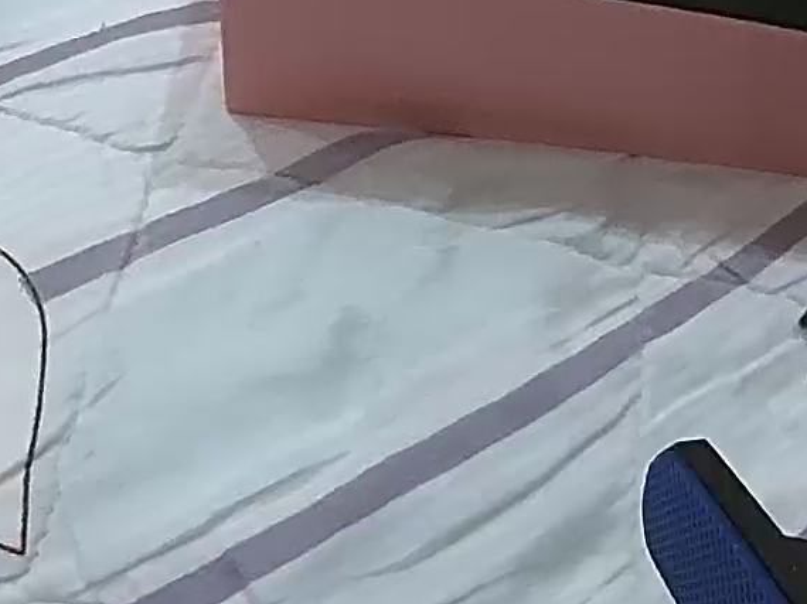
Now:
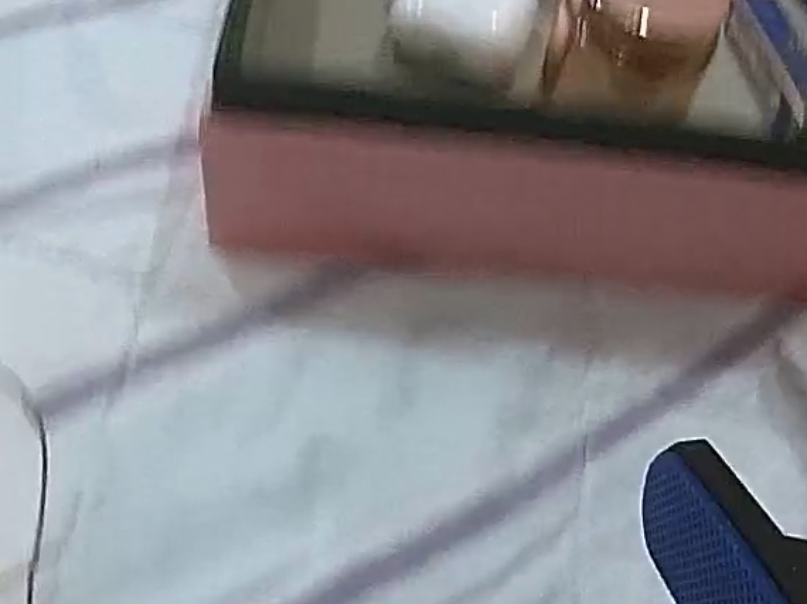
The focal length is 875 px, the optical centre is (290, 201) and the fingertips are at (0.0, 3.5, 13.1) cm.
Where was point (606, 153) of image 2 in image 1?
[651, 10]
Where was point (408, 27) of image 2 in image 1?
out of view
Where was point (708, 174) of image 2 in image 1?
[758, 36]
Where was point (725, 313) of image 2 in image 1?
[775, 194]
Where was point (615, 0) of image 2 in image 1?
out of view
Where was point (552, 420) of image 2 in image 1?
[605, 296]
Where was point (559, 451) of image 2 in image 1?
[614, 331]
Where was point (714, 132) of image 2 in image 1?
out of view
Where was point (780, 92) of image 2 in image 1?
out of view
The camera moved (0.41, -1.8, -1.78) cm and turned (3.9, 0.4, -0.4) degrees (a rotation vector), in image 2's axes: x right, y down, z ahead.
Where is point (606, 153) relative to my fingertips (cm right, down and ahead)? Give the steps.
In image 1: (651, 10)
Lens distortion: too large to triangulate
Depth by eye ≈ 18.5 cm
Right of the camera ≈ 7.0 cm
Down from the camera ≈ -1.1 cm
From the fingertips = (right, down, depth) − fingertips = (7.0, -1.1, 18.5) − (0.0, 3.5, 13.1) = (7.0, -4.6, 5.4) cm
Would closing now pinch that exact spot? no
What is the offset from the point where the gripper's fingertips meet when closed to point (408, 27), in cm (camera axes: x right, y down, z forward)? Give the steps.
In image 1: out of view, so can't triangulate
Depth by eye ≈ 25.7 cm
Right of the camera = (x − centre x) × depth / focal length = (408 − 290) × 25.7 / 875 = 3.5 cm
Down from the camera = (y − centre y) × depth / focal length = (27 − 201) × 25.7 / 875 = -5.1 cm
From the fingertips = (right, down, depth) − fingertips = (3.5, -5.1, 25.7) − (0.0, 3.5, 13.1) = (3.5, -8.6, 12.6) cm
Would closing now pinch that exact spot? no
